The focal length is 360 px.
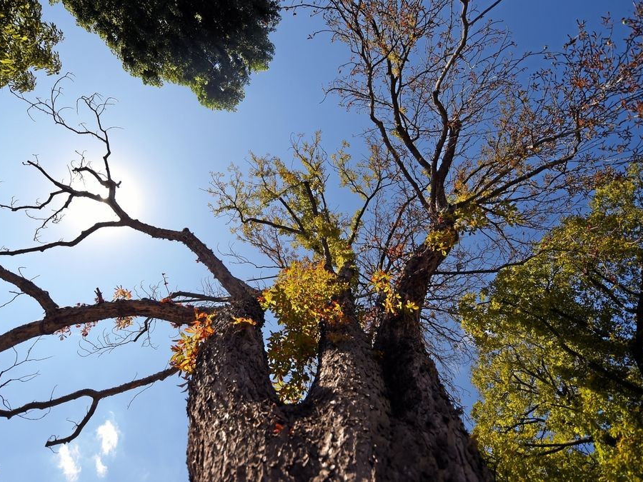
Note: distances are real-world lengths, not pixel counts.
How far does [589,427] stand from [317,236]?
5164mm

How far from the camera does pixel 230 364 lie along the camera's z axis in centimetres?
304

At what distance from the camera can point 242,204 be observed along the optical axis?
27.5 feet

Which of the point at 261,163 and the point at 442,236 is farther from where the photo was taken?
the point at 261,163

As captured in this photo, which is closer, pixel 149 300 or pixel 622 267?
pixel 149 300

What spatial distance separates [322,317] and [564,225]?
18.4 feet

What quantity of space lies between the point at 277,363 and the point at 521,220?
366 cm

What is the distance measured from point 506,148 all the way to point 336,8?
372cm

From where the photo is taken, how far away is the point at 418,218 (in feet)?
23.1

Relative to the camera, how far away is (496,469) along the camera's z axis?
17.3 feet

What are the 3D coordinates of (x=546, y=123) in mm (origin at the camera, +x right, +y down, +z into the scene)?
(3333, -1757, 5655)

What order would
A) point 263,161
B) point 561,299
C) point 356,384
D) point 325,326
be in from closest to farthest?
point 356,384
point 325,326
point 561,299
point 263,161

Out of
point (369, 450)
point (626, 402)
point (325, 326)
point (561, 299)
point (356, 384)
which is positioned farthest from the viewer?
point (561, 299)

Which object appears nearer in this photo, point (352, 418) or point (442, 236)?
point (352, 418)

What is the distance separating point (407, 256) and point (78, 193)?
4793 mm

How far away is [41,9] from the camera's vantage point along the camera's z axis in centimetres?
500

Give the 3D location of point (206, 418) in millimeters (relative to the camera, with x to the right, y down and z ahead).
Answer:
(-858, 1316, 2578)

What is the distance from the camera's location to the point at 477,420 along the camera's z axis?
7704 mm

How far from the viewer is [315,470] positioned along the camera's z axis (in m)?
2.04

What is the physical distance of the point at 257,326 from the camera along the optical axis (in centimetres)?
385

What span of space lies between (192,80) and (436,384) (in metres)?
8.62

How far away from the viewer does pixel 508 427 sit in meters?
7.34

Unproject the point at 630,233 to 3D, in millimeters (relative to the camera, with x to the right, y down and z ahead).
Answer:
(5240, -121, 6569)
